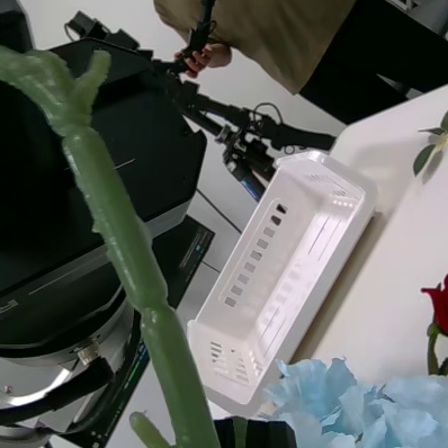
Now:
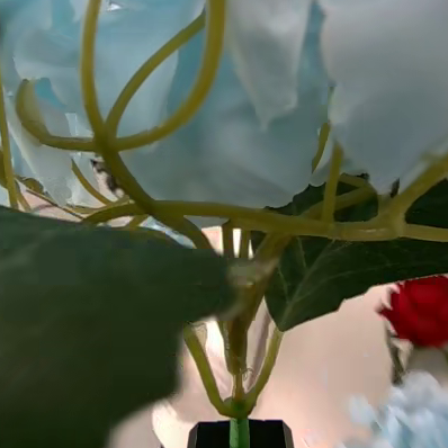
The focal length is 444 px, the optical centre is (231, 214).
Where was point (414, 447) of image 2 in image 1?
out of view
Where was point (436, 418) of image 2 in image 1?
[438, 430]
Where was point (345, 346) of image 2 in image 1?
[391, 355]
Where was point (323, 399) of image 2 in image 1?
hidden
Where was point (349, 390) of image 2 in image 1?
hidden
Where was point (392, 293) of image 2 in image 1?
out of view
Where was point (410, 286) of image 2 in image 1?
out of view
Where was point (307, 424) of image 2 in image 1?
hidden
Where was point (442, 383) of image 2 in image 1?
out of view
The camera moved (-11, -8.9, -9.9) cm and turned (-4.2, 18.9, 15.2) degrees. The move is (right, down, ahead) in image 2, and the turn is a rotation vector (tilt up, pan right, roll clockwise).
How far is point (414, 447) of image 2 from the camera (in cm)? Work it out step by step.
Same point in image 1: out of view, so can't triangulate
Depth by eye: about 32.9 cm
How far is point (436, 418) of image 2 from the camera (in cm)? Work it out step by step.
Same point in image 1: (438, 430)
Lens distortion: small
Without the rotation = (438, 430) rotated by (4.2, -18.9, -15.2) degrees = (314, 336)
Shift in x = 314 - 436 = -122 px
Pixels from centre = 314 - 231 = 83 px
Depth = (focal length * move right - pixels from centre * move ahead) / shift = (444 * (-11) - 83 * (-9.9)) / (-122) = (-4884 - (-821.7)) / (-122) = -4062.3 / (-122) = 33.3 cm
